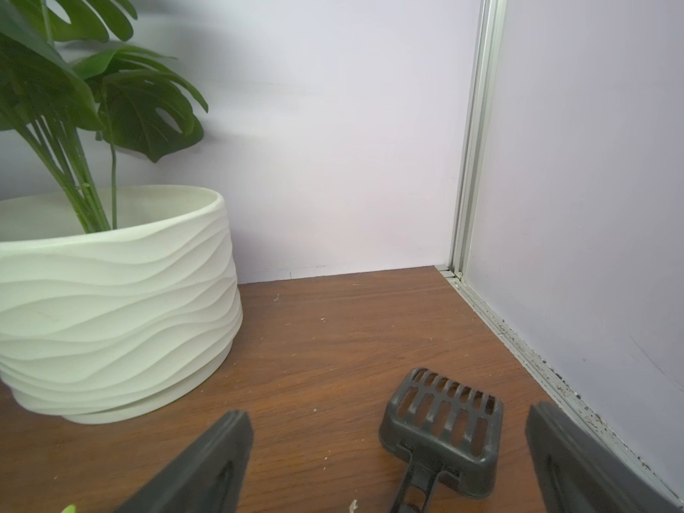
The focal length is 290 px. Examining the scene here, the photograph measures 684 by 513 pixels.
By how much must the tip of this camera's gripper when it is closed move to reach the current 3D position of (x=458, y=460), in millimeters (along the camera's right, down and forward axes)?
(73, 88, 106)

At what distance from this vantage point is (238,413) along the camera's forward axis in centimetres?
9.4

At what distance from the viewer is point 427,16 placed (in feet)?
1.431

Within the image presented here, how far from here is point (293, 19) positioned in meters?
0.410

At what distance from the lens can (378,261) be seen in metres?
0.553

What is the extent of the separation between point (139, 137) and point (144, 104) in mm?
57

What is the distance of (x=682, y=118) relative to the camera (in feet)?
0.686

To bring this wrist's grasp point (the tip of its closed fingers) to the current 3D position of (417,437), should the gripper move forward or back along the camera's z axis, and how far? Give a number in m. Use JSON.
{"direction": "forward", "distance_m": 0.122}

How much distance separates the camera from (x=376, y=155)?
488mm

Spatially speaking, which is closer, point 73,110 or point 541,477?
point 541,477

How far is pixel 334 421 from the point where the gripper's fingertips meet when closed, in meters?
0.205

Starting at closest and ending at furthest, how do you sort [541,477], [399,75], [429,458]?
[541,477]
[429,458]
[399,75]

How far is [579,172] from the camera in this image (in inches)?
11.98

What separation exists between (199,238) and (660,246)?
16.72 inches

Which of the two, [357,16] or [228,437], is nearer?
[228,437]

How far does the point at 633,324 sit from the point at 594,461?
0.990 ft

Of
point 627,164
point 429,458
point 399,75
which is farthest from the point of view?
point 399,75

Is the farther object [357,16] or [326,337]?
[357,16]

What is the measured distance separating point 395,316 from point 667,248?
29.8cm

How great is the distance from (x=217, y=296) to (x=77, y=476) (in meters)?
0.164

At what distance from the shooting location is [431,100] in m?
0.474

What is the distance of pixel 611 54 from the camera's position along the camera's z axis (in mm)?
264

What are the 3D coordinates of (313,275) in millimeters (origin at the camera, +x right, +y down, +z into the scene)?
(-47, 32, 545)

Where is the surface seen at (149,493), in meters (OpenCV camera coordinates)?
(-0.040, 0.047, 0.066)

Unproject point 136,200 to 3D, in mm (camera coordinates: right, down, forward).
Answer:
(-251, -65, 392)

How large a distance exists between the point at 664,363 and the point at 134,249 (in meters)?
0.467

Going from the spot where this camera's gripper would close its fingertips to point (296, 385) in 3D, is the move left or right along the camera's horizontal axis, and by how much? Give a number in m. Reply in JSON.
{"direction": "left", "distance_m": 0.059}
